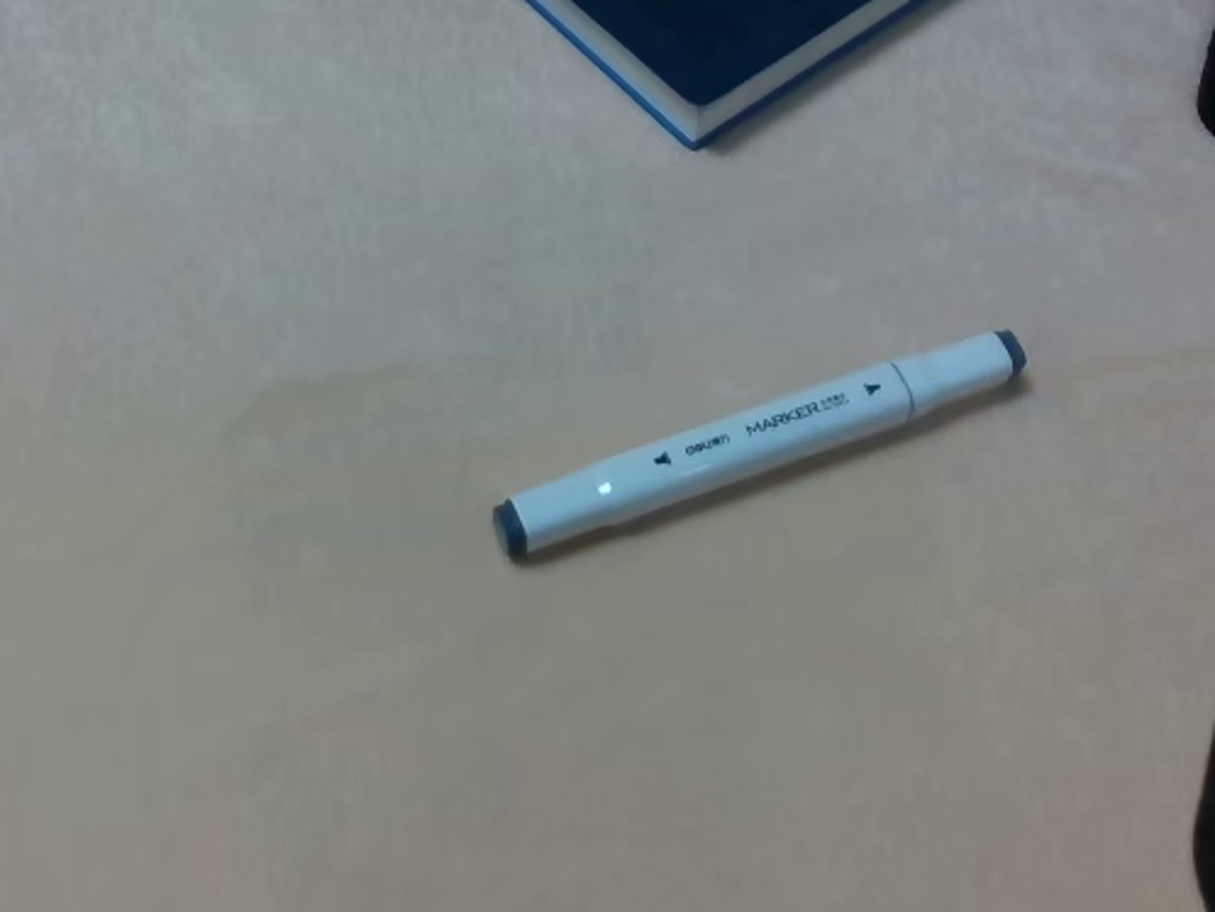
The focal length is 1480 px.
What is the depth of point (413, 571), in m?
0.37
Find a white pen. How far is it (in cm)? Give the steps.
Position in the image: (674, 469)
Edge pixels: (499, 532), (1022, 348)
Span in pixels = √((1022 - 499)² + (532 - 348)²) = 554 px
Physical span ≈ 15.0 cm
Depth = focal length · physical span / span in pixels = 1480 · 15.0 / 554 = 40.1 cm
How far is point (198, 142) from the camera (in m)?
0.43
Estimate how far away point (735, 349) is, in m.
0.40
